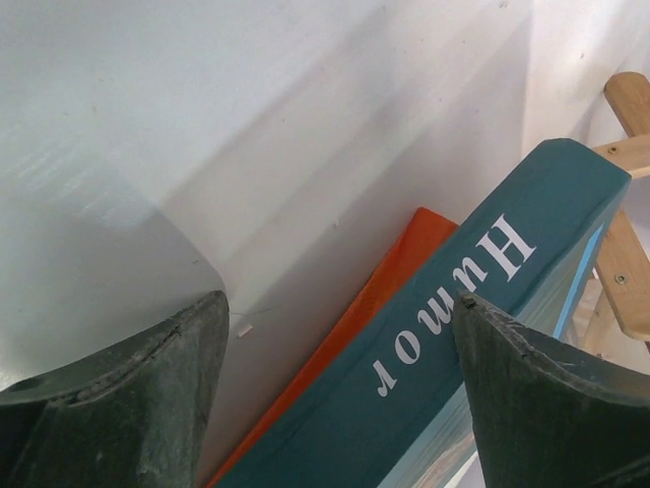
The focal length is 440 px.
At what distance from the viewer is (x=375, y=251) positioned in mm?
213

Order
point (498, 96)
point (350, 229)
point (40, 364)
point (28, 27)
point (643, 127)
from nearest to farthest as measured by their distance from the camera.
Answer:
1. point (28, 27)
2. point (40, 364)
3. point (350, 229)
4. point (498, 96)
5. point (643, 127)

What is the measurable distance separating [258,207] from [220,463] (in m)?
0.13

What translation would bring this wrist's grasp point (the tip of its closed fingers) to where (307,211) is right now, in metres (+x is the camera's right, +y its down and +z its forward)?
(-0.011, -0.030, 0.015)

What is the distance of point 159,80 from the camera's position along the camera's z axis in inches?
4.17

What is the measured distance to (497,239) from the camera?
0.482 ft

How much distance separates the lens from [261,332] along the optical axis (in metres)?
0.18

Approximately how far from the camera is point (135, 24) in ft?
0.32

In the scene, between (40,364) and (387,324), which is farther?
(387,324)

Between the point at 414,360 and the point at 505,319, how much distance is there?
3.6 cm

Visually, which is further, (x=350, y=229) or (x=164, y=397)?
(x=350, y=229)

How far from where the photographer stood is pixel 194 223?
13.2cm

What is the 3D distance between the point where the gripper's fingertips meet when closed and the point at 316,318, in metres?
0.06

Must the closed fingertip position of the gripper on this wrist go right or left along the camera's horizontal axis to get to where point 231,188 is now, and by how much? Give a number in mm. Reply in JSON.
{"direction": "left", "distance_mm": 34}

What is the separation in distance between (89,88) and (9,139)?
0.062ft

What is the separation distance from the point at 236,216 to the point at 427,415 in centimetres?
8.6

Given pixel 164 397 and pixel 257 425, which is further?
pixel 257 425

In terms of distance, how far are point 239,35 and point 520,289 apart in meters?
0.11

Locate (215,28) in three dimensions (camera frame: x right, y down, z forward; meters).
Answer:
(-0.027, -0.053, 0.109)

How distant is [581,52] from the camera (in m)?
0.28

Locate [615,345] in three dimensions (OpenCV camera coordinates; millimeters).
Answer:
(304, 106, 438)

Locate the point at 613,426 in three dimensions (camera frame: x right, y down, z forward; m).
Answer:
(0.041, 0.026, 0.059)

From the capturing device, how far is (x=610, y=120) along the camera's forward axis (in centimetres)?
41.0

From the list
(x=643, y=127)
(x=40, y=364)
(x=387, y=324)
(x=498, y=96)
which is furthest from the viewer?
(x=643, y=127)

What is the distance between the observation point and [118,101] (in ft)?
0.33

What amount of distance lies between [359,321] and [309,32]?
0.13 metres

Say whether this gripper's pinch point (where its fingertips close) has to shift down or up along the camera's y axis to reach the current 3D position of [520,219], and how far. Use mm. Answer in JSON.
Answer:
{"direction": "up", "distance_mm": 27}
